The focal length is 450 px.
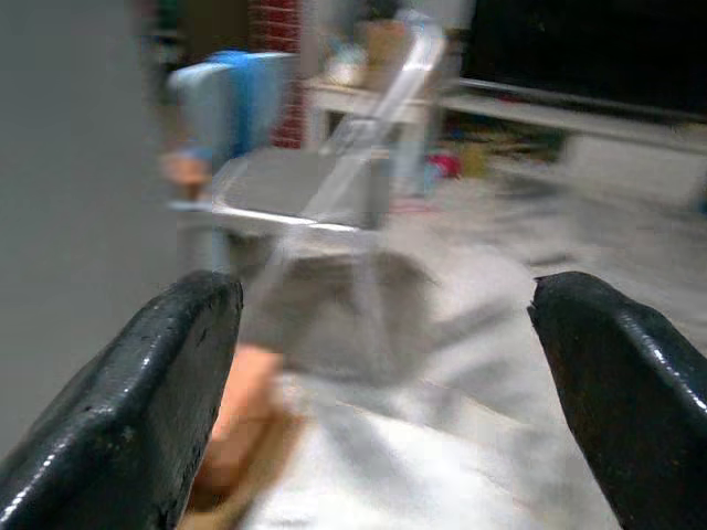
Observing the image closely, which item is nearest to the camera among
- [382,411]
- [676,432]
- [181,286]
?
[676,432]

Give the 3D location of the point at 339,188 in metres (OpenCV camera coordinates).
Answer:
(-0.024, -0.139, 0.825)

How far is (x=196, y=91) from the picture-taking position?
930 mm

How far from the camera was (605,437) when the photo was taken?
76 millimetres

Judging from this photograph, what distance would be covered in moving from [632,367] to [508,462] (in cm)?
97.4

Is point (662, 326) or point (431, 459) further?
point (431, 459)

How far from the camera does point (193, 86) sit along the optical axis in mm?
920

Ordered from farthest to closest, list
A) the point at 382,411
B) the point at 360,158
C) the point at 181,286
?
1. the point at 382,411
2. the point at 360,158
3. the point at 181,286

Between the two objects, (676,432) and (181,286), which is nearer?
(676,432)

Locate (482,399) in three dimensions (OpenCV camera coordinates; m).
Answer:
(0.307, 0.324, 1.039)

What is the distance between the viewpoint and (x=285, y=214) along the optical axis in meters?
0.904

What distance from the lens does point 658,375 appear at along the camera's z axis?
0.063 metres

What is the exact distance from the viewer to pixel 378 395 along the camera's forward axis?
1.031 meters

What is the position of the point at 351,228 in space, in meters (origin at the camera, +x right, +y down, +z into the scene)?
(-0.001, -0.068, 0.881)

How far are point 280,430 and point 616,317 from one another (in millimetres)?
903

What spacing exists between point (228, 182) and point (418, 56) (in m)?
0.495

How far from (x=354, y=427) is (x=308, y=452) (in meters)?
0.110

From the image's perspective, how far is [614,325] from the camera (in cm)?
7.2

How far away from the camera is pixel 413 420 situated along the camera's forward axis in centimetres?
98.4

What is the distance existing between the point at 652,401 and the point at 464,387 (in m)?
1.066

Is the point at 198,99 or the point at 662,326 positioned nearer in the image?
the point at 662,326

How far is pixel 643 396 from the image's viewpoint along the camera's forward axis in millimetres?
66

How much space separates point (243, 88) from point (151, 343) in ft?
3.513
